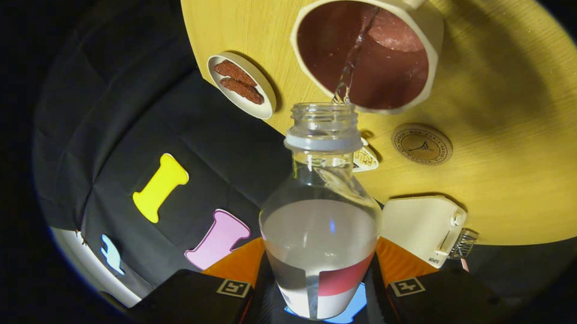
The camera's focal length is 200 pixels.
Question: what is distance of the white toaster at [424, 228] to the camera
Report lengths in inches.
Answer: I'd estimate 11.1 in.

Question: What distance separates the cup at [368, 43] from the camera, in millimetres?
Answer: Around 141 mm.

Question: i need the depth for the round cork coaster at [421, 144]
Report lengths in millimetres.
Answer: It's 247 mm away.

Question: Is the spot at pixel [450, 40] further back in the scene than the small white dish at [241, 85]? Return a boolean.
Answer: false

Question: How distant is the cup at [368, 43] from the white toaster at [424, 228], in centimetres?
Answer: ~35.2 cm

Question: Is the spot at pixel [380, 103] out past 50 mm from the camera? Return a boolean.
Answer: true

